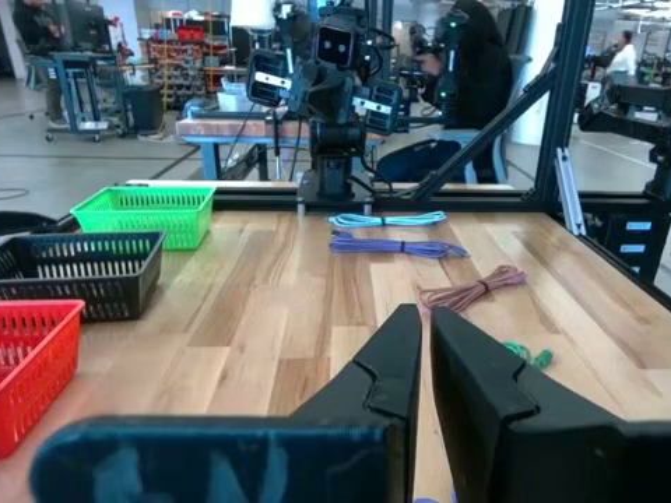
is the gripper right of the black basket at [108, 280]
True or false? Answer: True
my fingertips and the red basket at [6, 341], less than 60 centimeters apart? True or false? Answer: True
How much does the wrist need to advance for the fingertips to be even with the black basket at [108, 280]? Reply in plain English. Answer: Counting only the direction the gripper points, the black basket at [108, 280] is ahead of the jaw tips by 27.5 centimeters.
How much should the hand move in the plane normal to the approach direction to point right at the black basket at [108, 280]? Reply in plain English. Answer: In the tool frame, pointing the fingers straight at the black basket at [108, 280] calls for a shift of 26.1 centimeters left and 10.3 centimeters down.
